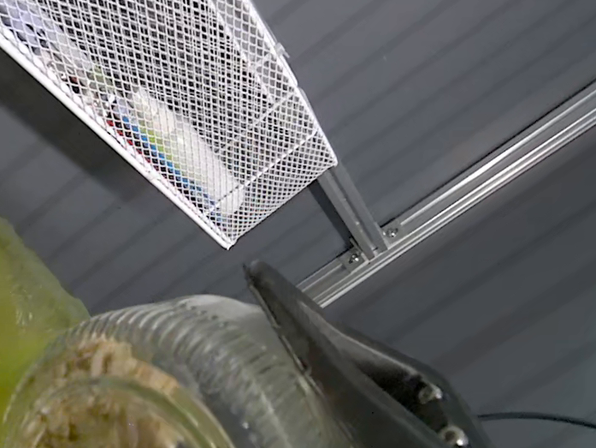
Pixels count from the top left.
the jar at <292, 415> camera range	11.9 centimetres
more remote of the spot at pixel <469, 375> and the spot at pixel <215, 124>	the spot at pixel <469, 375>
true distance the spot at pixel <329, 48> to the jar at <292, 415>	46.1 centimetres
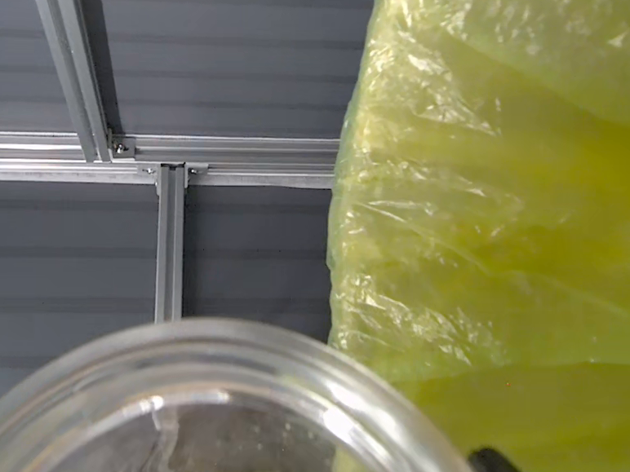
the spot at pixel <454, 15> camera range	14.1 centimetres
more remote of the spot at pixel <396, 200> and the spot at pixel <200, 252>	the spot at pixel <200, 252>
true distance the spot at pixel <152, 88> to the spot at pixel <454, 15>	46.4 centimetres
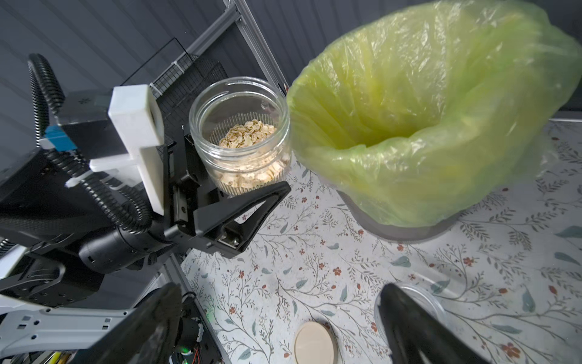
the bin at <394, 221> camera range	24.0 centimetres
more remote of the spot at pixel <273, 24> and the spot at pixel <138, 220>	the spot at pixel <273, 24>
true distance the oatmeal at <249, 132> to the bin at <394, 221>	19.3 centimetres
